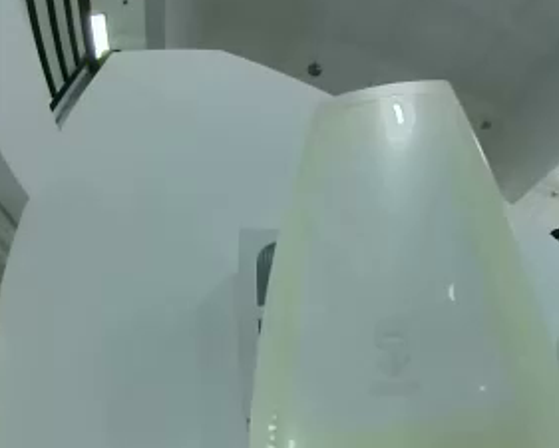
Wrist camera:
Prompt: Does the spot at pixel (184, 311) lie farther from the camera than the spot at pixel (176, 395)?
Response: yes

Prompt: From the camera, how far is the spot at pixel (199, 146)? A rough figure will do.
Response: 1.7 m

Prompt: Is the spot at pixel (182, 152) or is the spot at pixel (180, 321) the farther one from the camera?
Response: the spot at pixel (182, 152)

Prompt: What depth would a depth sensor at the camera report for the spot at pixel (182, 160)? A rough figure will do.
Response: 1.6 m

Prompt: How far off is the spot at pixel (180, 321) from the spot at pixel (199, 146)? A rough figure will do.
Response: 1.0 m

